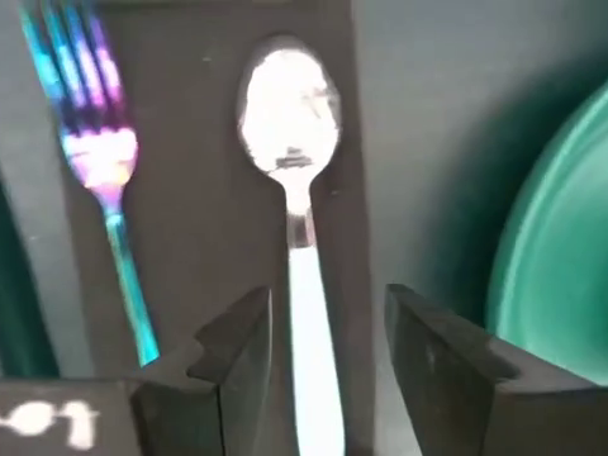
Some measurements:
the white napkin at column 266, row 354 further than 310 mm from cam This photo doesn't show any white napkin.
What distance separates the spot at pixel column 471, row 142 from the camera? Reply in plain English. Depth: 190 mm.
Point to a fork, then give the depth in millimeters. column 100, row 152, 155 mm
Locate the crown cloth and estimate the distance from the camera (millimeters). I'd need a view that shows the crown cloth, and this one doesn't.
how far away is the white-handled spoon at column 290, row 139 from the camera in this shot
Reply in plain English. Around 164 mm.
